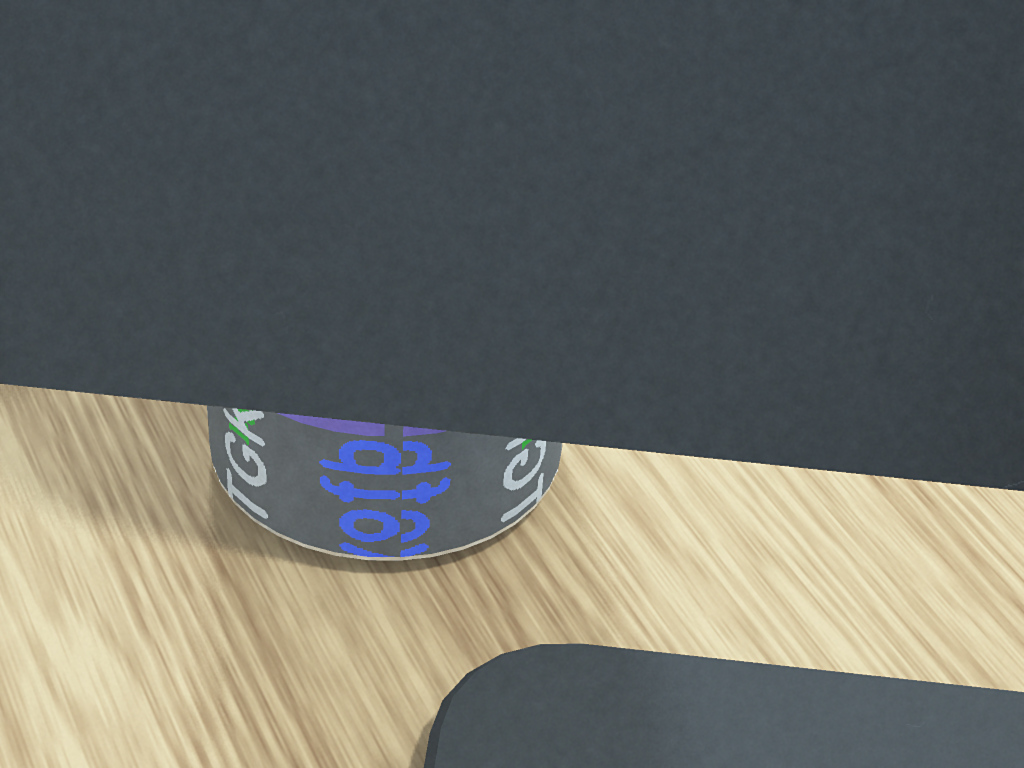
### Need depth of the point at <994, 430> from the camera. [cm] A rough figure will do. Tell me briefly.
About 21 centimetres.

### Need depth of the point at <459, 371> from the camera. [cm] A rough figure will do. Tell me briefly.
About 21 centimetres.

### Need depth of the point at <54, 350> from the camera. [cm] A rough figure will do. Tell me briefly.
About 21 centimetres.

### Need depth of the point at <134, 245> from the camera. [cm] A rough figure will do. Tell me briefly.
About 20 centimetres.

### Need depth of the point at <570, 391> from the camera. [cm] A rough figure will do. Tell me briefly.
About 21 centimetres.

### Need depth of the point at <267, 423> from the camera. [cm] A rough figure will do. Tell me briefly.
About 37 centimetres.

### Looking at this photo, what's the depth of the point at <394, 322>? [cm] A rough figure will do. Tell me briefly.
That's 21 centimetres.

